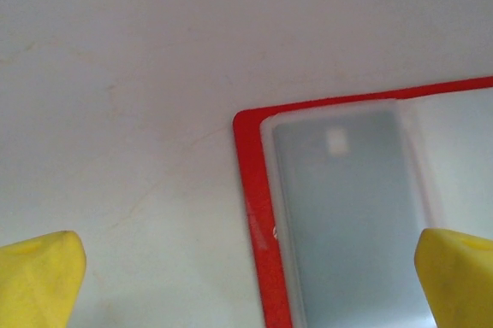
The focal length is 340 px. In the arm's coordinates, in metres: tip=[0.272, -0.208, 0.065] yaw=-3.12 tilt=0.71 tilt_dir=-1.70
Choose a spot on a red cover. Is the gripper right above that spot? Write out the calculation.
Red cover: pixel (247, 120)
Where the gripper would land: (233, 234)
Error right in the image: about 0.006 m
Error up in the image: about 0.049 m
Image right, in the arm's axes = (cos(yaw), sin(yaw)) = (cos(-3.12), sin(-3.12)) = (-1.000, -0.022)
Image up, in the arm's axes = (-sin(yaw), cos(yaw)) = (0.022, -1.000)
Move = error right * image right + error up * image up = 0.006 * (-1.000, -0.022) + 0.049 * (0.022, -1.000) = (-0.005, -0.049) m
Goal = tip + move = (0.272, -0.208) + (-0.005, -0.049) = (0.267, -0.257) m
Distance to move = sqrt((-0.005)^2 + (-0.049)^2) = 0.049 m
Lined up (within 0.02 m)? 0.049 >= 0.02, so no
